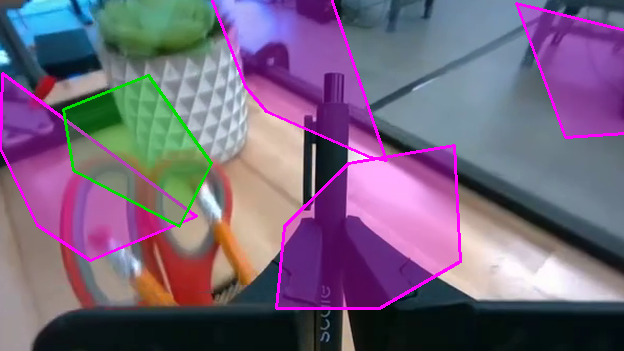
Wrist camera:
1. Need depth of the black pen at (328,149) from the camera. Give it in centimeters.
10.3 cm
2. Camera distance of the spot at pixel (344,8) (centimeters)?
300.6 cm
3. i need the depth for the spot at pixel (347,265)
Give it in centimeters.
9.0 cm
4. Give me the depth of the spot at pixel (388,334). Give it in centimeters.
6.3 cm
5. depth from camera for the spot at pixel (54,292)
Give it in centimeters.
25.5 cm
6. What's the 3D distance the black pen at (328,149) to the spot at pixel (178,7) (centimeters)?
26.5 cm
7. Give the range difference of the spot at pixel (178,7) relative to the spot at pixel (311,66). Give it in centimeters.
-202.6 cm
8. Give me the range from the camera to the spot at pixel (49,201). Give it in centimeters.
32.7 cm
